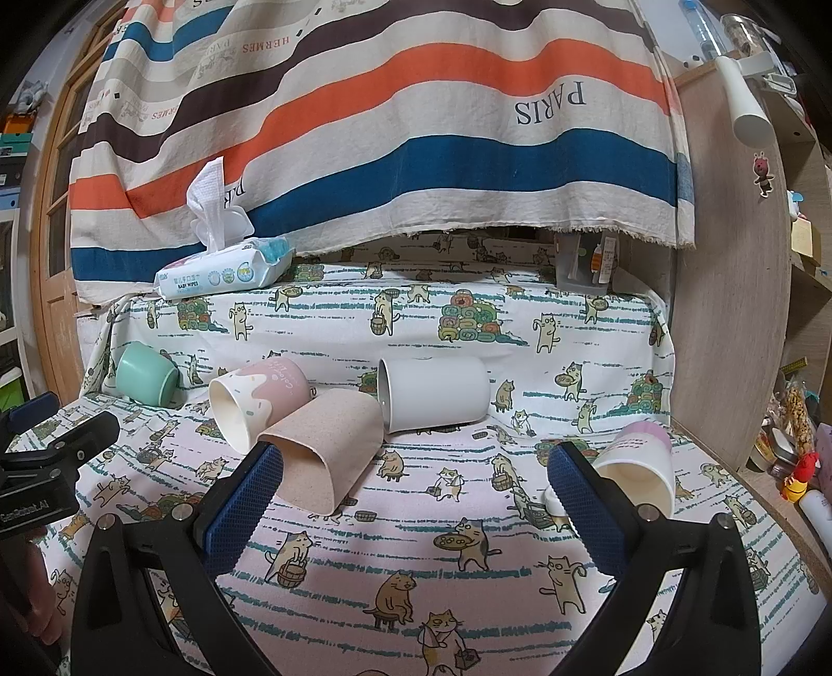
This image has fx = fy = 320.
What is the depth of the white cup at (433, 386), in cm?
33.9
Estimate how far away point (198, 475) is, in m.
0.239
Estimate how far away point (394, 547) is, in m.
0.189
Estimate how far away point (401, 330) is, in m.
0.369
